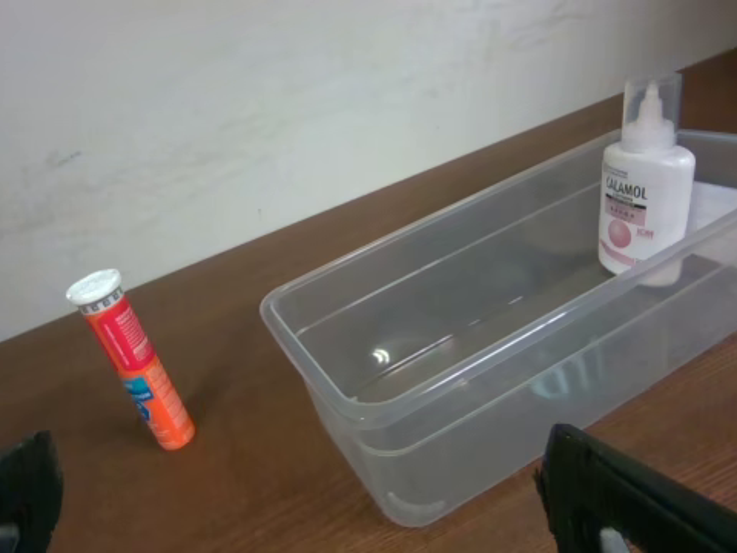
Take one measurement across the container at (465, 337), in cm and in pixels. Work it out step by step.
Physical size ≈ 15.2 cm
Edge pixels: (502, 183), (625, 400)
Apparent size = √((625 - 502)² + (400 - 183)²) = 249 px
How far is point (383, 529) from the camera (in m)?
0.262
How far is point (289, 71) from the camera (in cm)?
57.2
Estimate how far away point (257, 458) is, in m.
0.327
